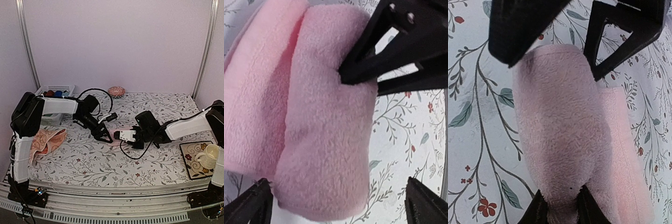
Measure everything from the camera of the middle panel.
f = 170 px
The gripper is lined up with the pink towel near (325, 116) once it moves 1 cm left and 4 cm up.
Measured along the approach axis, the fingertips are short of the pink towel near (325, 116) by 2 cm.
